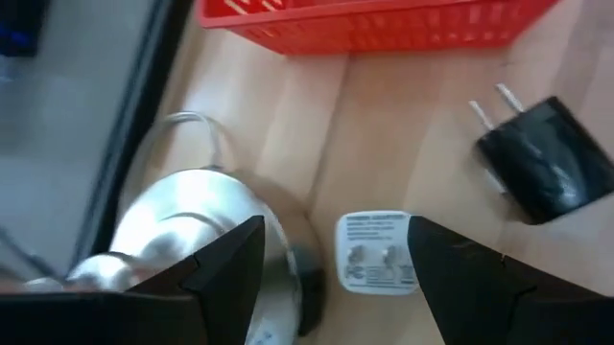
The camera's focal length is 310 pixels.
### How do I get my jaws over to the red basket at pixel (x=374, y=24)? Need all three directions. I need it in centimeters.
right 1.8, up 7.1, forward 5.3

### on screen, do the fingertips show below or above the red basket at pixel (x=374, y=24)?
Below

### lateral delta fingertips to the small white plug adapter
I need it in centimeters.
right 1.7

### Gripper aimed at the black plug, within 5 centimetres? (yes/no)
No

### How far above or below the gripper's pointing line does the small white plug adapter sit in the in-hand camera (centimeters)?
down 1.7

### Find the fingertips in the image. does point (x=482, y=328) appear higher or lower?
Lower

